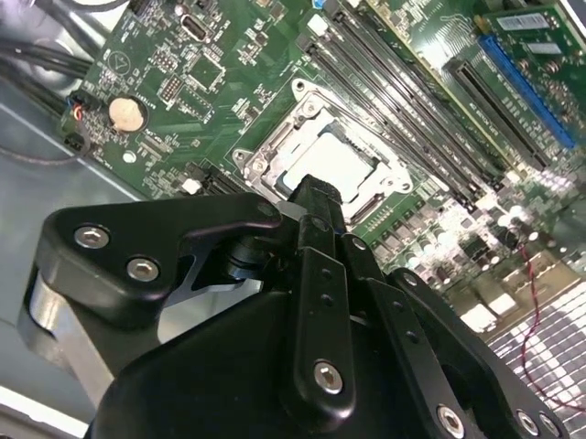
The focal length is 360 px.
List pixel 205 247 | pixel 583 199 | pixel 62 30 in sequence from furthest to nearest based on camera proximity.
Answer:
pixel 583 199 → pixel 62 30 → pixel 205 247

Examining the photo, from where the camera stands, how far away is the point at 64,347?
0.239 ft

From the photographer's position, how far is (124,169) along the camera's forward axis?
23.5 centimetres

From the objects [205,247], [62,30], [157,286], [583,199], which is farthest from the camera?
[583,199]

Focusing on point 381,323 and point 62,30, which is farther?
point 62,30

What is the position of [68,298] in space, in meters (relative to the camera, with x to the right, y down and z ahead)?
(-0.043, 0.016, 0.070)

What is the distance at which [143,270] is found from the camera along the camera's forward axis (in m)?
0.07

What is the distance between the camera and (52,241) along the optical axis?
0.07m

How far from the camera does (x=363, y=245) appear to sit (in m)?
0.13

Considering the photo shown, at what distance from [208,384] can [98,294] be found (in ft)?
0.09

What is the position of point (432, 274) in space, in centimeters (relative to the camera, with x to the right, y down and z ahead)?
(10.7, 4.4, 27.4)

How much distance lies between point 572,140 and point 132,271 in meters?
0.25

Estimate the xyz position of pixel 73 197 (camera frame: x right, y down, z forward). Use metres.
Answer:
(-0.122, -0.011, 0.201)

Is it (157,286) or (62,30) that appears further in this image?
(62,30)

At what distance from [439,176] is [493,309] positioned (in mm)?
104

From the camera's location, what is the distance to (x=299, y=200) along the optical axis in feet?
0.52

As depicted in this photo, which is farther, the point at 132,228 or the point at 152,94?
the point at 152,94

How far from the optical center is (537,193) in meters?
0.24

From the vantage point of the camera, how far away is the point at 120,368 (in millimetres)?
64

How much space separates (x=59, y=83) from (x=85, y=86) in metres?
0.03

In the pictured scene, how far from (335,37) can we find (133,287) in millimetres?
179

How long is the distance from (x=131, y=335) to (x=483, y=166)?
9.00 inches

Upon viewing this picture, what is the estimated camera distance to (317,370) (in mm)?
65
